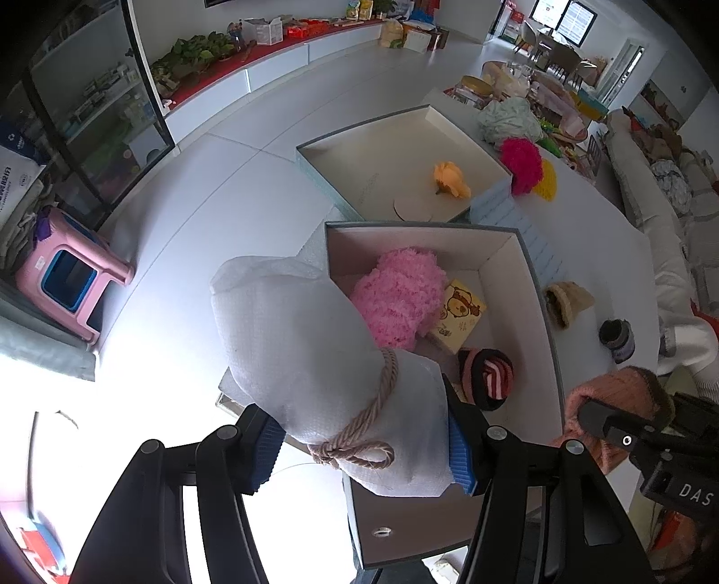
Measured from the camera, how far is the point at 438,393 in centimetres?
10.0

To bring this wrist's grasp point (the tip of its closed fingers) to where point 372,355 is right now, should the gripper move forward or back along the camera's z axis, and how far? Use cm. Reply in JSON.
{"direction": "back", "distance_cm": 3.4}

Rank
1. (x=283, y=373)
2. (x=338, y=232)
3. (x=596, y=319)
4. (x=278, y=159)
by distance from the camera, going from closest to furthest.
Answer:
(x=283, y=373) < (x=338, y=232) < (x=596, y=319) < (x=278, y=159)

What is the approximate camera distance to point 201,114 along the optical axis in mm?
992

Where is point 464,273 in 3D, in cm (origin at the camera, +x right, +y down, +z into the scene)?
(13.1, -4.0, 32.9)

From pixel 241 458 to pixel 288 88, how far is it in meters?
1.92

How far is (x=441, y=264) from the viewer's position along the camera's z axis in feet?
1.02

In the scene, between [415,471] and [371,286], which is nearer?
[415,471]

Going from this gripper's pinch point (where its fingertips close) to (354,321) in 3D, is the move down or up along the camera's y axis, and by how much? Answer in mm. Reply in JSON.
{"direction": "up", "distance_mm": 29}

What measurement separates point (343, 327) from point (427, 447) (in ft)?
0.18

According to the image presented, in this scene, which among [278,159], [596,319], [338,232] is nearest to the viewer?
[338,232]

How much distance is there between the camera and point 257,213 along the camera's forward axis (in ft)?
3.13

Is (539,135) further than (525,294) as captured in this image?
Yes

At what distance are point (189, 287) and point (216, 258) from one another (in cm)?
14.3

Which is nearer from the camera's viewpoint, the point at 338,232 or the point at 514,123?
the point at 338,232

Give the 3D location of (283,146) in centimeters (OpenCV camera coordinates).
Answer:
(-35.4, -73.3, 109.7)

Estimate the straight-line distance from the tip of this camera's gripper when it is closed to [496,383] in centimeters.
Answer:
16.9

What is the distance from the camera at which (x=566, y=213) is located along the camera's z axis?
416mm

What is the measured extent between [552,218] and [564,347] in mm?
243

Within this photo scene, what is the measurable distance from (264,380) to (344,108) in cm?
162.5

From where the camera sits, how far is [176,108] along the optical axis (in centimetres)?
83.2

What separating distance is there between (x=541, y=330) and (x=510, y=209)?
234 millimetres

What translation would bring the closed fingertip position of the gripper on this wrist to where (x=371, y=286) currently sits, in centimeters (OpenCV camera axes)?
(1.0, -5.1, 11.7)

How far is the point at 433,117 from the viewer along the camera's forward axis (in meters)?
0.41

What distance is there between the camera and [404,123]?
39.8 centimetres

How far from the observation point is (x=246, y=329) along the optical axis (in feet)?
0.28

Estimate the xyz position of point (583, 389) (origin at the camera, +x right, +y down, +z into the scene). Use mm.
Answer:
(128, 49, 115)
